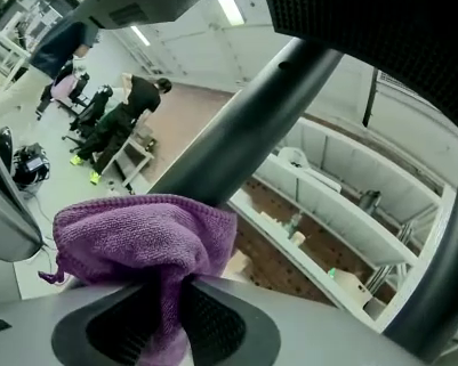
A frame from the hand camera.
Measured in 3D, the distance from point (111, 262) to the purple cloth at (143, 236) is 2.4 cm.
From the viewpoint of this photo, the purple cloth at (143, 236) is 8.0 cm away.
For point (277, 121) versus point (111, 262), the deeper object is point (277, 121).
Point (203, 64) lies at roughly 303.1 cm from the camera.
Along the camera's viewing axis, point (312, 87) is 13.5 cm out.
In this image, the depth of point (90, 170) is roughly 191.2 cm.
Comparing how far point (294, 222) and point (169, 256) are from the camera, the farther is point (294, 222).
